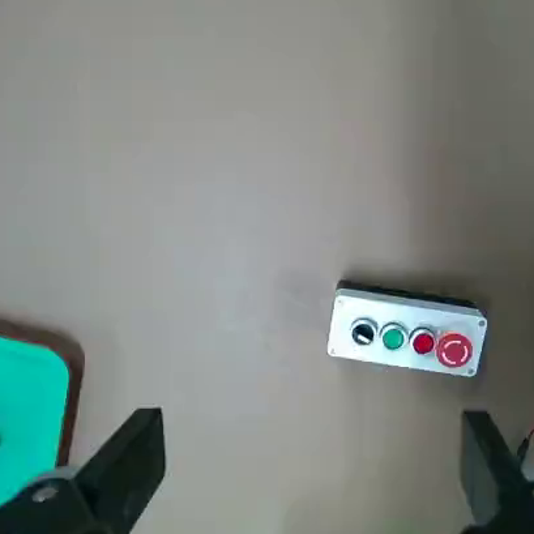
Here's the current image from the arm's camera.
Operator: Would the hand remain short of the green button near (x=394, y=338) following a 900 mm forward move along its axis?
Robot: no
Operator: so is the green button near (x=394, y=338) left of the tool tip or what
Robot: no
Operator: Please tell me the depth of the red button near (x=455, y=347) as seen from the camera. I need it in mm. Roughly is fine.
Robot: about 542 mm
Operator: Left/right offset of the red button near (x=455, y=347) with respect to the end effector, in mm? Roughly is fine.
Robot: 122 mm to the right
